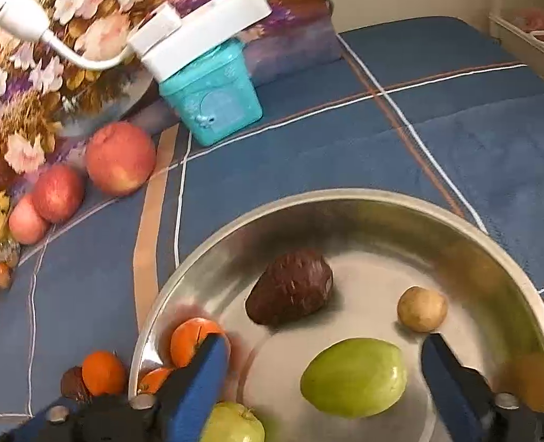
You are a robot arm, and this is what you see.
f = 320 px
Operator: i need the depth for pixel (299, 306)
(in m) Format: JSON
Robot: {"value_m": 0.162}
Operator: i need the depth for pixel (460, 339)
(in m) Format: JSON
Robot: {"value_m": 0.135}
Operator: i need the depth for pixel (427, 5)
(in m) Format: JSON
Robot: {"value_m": 0.328}
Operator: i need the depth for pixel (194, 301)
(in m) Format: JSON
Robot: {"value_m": 0.188}
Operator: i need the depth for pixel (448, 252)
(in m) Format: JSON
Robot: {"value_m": 0.147}
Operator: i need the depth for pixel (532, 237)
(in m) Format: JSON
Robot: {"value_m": 0.146}
